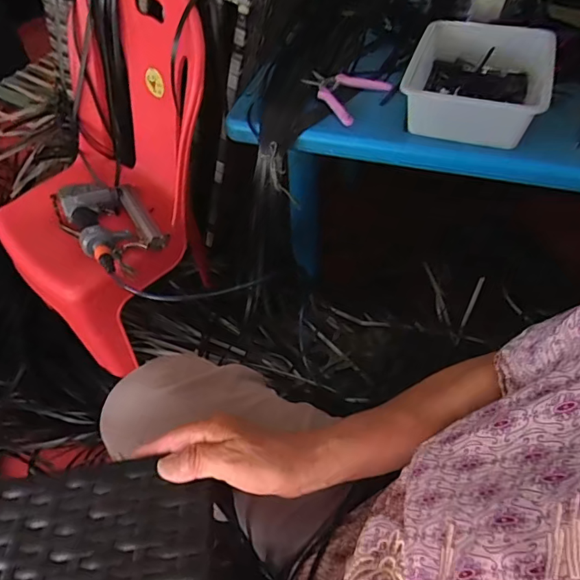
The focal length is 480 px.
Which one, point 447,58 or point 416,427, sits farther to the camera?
point 447,58

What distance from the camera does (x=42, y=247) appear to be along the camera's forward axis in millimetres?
899

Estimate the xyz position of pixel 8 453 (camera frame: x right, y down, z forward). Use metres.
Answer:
(-0.570, 0.331, 0.953)

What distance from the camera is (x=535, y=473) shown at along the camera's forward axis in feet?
0.859

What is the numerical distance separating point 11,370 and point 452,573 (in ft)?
3.478

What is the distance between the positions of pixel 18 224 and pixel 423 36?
818 mm

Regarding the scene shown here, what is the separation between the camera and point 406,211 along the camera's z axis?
1202 mm

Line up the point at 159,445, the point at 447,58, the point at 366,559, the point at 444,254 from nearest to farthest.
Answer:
the point at 366,559 < the point at 159,445 < the point at 447,58 < the point at 444,254

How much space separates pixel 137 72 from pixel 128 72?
2.7 centimetres

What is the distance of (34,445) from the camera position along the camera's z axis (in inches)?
37.66

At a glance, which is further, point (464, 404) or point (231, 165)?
point (231, 165)

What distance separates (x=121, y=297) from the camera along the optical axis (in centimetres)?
86.0

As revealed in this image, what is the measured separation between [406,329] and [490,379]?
661 mm

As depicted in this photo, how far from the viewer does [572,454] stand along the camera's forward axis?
255 millimetres

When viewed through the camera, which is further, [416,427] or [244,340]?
[244,340]

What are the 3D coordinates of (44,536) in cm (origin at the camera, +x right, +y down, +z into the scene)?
(-18.6, 18.7, 35.5)

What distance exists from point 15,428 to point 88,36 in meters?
0.787

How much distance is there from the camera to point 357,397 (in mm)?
930

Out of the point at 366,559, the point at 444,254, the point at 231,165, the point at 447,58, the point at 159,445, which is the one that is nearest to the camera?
the point at 366,559

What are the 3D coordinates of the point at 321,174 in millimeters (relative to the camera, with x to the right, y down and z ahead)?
(70, -258, 1095)

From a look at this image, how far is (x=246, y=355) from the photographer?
104.4 centimetres

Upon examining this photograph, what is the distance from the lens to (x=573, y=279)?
1.322 m

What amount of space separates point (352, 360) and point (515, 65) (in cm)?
61.9
